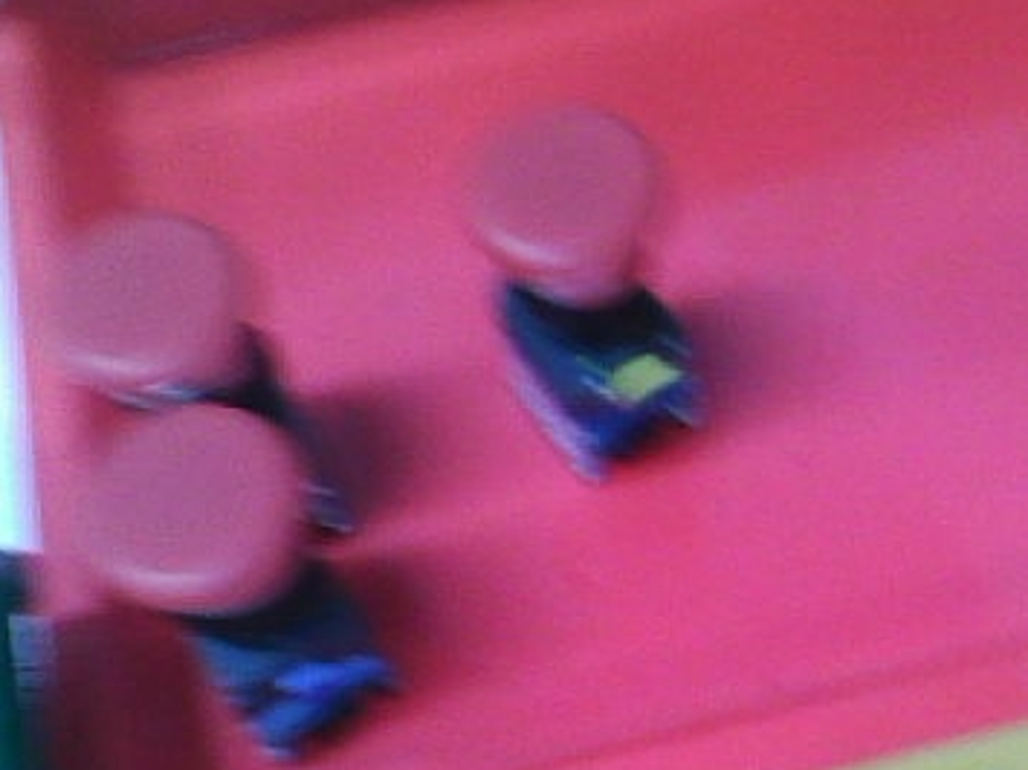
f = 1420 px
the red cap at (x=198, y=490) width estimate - 3.6 cm
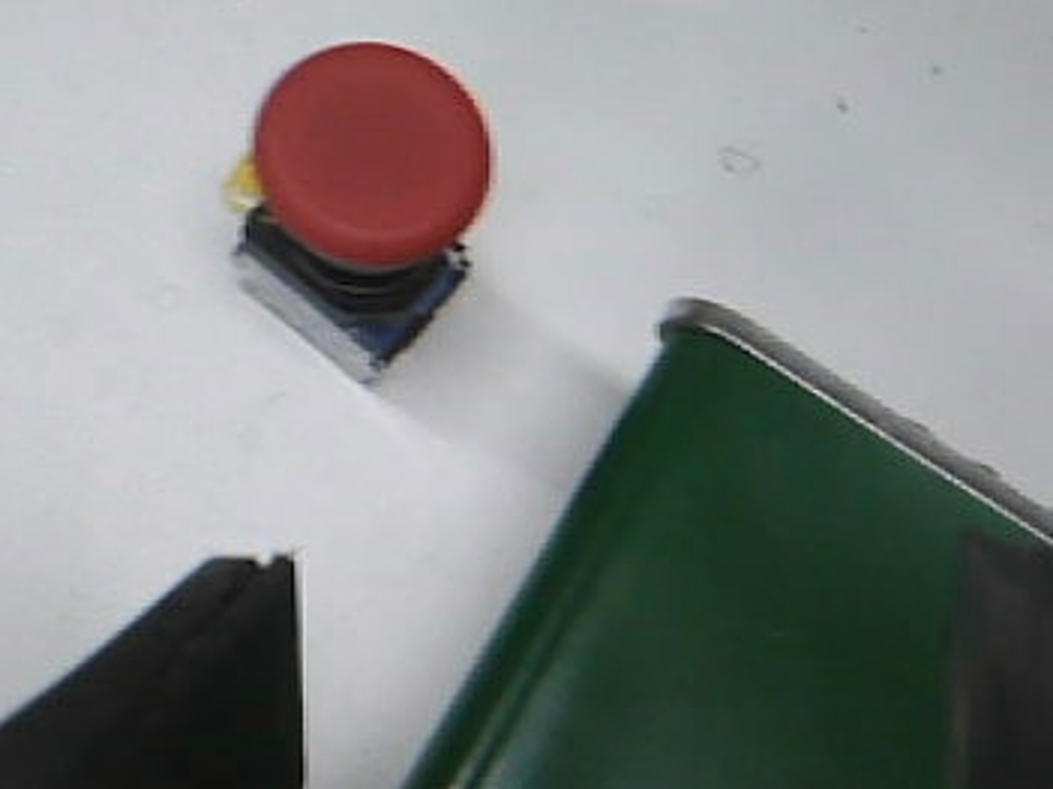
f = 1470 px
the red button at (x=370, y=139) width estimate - 3.7 cm
